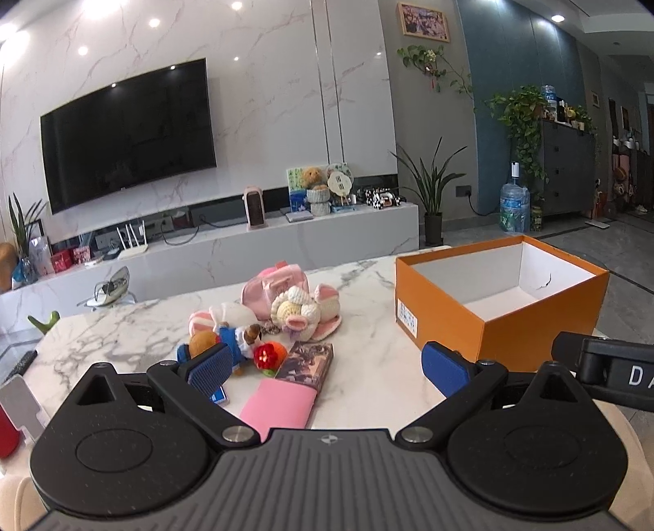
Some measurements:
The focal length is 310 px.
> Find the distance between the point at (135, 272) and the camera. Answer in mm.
1526 millimeters, roughly.
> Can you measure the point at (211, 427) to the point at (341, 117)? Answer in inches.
Looks like 80.4 inches.
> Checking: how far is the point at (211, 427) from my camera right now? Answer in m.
0.063 meters from the camera.
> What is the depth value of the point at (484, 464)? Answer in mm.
46 millimeters, roughly.
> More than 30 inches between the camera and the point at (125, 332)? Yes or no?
No
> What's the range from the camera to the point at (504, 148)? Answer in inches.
Roughly 86.8 inches.
